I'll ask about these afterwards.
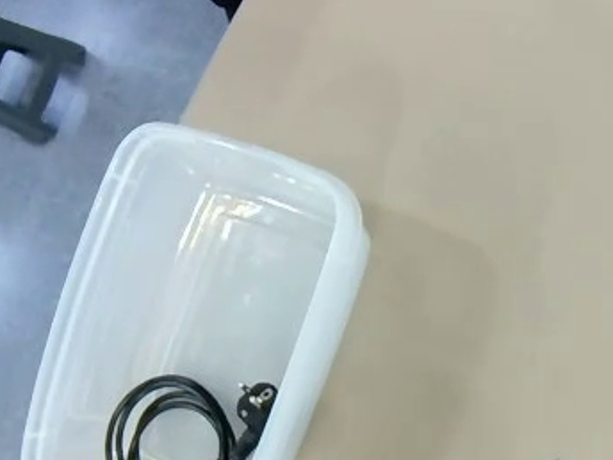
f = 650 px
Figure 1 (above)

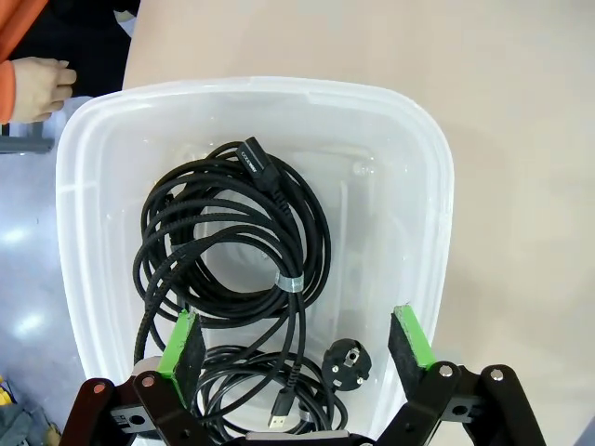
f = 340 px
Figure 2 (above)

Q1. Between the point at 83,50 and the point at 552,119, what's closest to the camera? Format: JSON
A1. {"result": "point at 552,119"}

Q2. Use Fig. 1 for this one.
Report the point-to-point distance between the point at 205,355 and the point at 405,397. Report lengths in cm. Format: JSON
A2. {"result_cm": 18.1}

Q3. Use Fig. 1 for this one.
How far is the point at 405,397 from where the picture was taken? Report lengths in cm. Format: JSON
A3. {"result_cm": 49.4}

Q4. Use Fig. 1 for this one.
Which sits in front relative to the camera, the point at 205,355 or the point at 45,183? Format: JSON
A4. {"result": "point at 205,355"}

